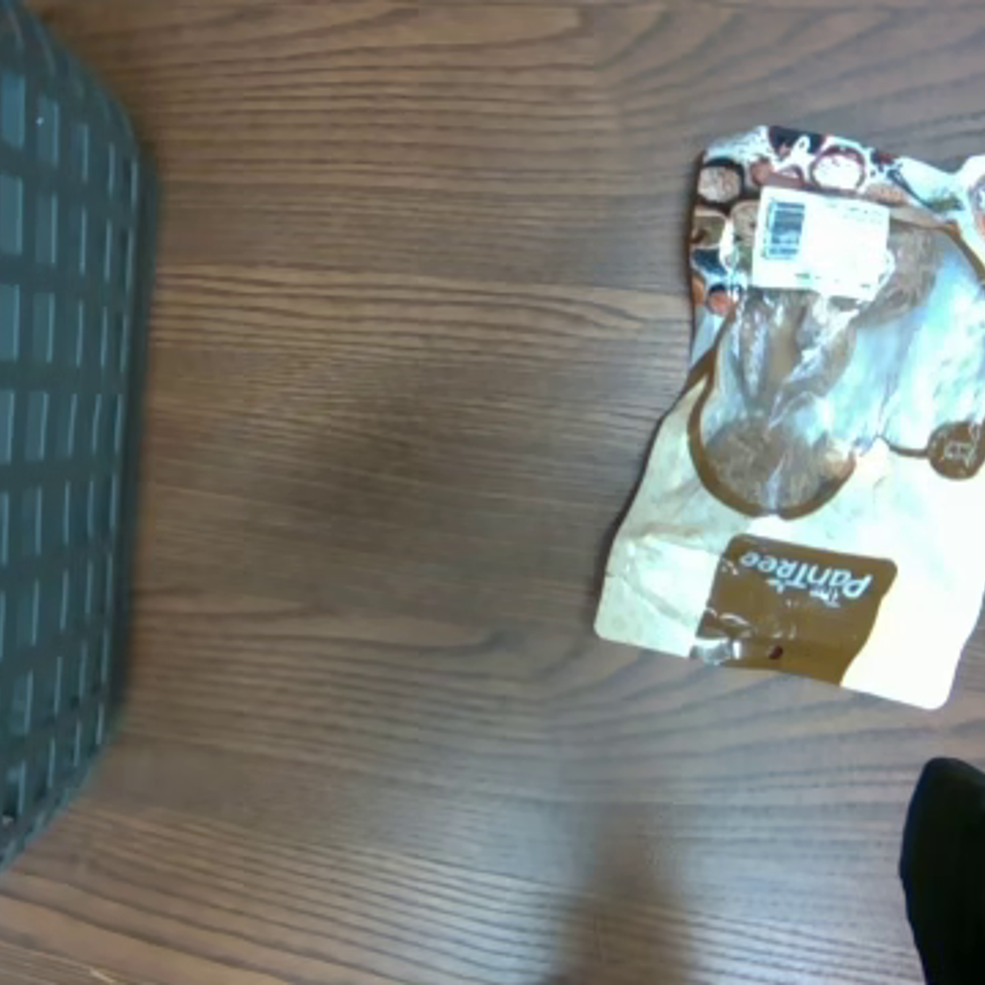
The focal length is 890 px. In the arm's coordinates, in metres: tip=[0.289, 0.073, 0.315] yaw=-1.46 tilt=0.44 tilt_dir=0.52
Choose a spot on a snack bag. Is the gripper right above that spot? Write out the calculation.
Snack bag: at (805, 545)
Going straight down, the gripper lands at: (549, 530)
Offset right in the image ≈ 0.108 m
Offset up in the image ≈ -0.001 m
Image right, in the arm's axes = (cos(yaw), sin(yaw)) = (cos(-1.46), sin(-1.46)) = (0.111, -0.994)
Image up, in the arm's axes = (-sin(yaw), cos(yaw)) = (0.994, 0.111)
Move = offset right × image right + offset up × image up = 0.108 × (0.111, -0.994) + (-0.001) × (0.994, 0.111) = (0.011, -0.107) m
New position = tip + move = (0.289, 0.073) + (0.011, -0.107) = (0.300, -0.034) m
Length of the move = √(0.011² + (-0.107)²) = 0.108 m
Lined up (within 0.02 m)? 0.108 ≥ 0.02, so no
